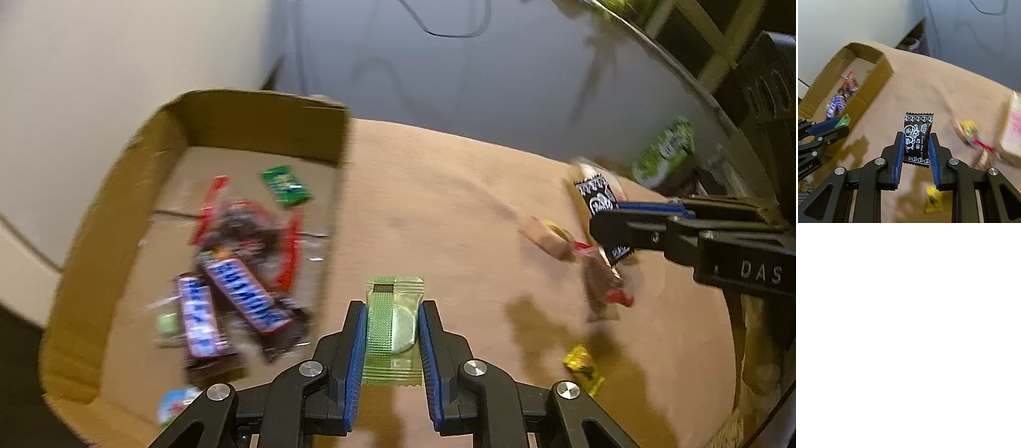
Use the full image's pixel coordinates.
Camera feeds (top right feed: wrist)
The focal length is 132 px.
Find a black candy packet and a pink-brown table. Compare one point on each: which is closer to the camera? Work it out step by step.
Black candy packet: at (917, 137), depth ≈ 11.1 cm
Pink-brown table: at (936, 88), depth ≈ 25.5 cm
Compare the depths: 11.1 < 25.5
Answer: black candy packet
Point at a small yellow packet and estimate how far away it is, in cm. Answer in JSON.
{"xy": [933, 202], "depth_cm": 16.3}
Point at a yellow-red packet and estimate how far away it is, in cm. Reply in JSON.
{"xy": [971, 131], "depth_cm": 18.9}
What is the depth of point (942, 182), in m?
0.063
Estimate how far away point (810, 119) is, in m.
0.293
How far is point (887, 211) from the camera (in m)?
0.172
